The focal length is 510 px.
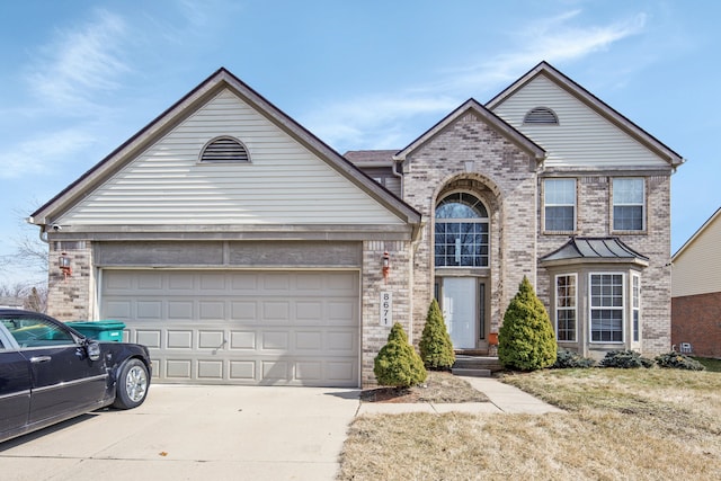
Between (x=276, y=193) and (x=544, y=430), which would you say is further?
(x=276, y=193)

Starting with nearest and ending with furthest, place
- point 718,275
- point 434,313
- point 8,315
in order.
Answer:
1. point 8,315
2. point 434,313
3. point 718,275

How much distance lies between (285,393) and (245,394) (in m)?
0.72

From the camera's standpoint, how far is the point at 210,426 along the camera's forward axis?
7.07 m

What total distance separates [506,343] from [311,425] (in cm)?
704

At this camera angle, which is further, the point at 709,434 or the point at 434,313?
the point at 434,313

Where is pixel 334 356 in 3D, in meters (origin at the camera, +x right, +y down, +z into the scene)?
(-0.52, 2.26, 10.02)

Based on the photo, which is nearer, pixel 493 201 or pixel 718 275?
pixel 493 201

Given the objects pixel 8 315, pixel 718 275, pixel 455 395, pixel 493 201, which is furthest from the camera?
pixel 718 275

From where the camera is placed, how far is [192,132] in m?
10.5

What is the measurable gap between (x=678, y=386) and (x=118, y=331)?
11.4 meters

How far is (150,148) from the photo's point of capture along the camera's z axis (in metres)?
10.5

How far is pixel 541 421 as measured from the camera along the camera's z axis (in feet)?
24.2

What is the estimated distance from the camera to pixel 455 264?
15.5m

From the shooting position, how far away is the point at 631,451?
612 cm

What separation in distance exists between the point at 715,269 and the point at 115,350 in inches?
873

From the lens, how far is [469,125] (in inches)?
579

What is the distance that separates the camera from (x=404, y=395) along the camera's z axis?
901 centimetres

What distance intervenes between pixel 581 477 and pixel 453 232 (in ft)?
35.3

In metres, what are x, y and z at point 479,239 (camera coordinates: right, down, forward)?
(3.61, -0.03, 15.59)

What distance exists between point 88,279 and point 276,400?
4.66 meters

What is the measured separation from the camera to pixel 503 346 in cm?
1283

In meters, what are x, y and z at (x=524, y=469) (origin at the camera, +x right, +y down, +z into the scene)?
(1.73, 2.42, 5.43)
